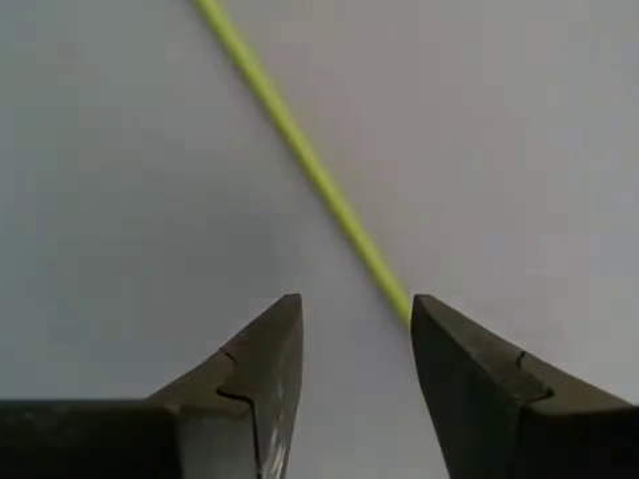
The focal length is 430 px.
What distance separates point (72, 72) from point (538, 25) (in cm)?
14.3

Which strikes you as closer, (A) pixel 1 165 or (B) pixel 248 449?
(B) pixel 248 449

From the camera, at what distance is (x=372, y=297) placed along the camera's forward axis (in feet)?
0.431

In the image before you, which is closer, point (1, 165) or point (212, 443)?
point (212, 443)

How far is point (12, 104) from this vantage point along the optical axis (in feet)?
0.381

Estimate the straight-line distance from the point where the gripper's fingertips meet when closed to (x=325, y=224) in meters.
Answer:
0.032

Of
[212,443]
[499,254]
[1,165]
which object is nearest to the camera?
[212,443]

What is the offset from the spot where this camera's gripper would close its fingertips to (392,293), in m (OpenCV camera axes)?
(0.012, -0.002, 0.023)

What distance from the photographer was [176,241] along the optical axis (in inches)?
4.84

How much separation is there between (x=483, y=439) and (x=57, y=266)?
114 millimetres

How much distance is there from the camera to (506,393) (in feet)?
0.200

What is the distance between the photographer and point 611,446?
0.138 feet

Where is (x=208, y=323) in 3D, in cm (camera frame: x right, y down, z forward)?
(-3.2, 2.5, 12.5)

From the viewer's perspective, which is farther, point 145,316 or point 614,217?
point 614,217

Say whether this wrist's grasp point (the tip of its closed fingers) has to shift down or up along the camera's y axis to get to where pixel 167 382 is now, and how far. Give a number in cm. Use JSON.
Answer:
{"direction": "down", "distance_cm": 2.2}

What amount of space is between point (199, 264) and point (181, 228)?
0.011 meters

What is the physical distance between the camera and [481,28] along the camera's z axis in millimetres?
135

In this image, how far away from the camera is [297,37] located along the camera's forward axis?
0.127m

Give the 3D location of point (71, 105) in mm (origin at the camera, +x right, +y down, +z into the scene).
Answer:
(-69, -37, 118)

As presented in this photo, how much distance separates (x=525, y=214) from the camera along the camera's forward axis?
0.454 feet

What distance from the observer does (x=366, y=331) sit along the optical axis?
0.431ft

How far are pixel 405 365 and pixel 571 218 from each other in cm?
7.3

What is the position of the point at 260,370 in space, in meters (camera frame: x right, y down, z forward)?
(-0.009, 0.020, 0.067)

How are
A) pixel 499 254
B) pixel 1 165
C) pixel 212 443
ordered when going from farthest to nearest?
1. pixel 499 254
2. pixel 1 165
3. pixel 212 443

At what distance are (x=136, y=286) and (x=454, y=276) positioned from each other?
0.314 feet

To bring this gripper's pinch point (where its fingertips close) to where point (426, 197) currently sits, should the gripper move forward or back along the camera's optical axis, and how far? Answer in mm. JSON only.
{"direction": "forward", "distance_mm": 24}

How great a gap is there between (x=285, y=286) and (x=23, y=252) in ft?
0.241
